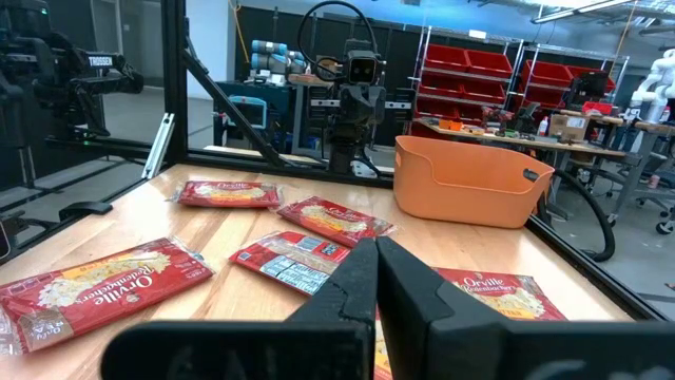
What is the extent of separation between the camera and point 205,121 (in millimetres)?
3539

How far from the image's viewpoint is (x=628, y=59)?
13.396ft

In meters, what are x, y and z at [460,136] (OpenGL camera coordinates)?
(1.020, 0.462, -2.873)

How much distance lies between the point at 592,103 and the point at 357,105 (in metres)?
4.01

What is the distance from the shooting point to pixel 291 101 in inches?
108.95

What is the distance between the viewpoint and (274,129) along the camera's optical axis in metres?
2.77

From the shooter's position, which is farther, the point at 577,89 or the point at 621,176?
the point at 577,89

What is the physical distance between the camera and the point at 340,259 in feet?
1.36

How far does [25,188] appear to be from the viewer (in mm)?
2336

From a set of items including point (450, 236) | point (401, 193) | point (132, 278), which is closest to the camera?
point (132, 278)

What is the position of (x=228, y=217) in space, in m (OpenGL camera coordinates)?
(-0.169, -0.040, -0.520)

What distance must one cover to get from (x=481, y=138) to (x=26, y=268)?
2977 millimetres

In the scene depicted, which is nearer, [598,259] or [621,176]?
[598,259]

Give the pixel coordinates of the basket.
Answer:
(469,179)

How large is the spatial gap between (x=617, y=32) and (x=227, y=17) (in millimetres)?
4596

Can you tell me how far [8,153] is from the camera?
7.262 feet

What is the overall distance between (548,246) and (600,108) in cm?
383.8

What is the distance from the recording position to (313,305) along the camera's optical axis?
0.208ft
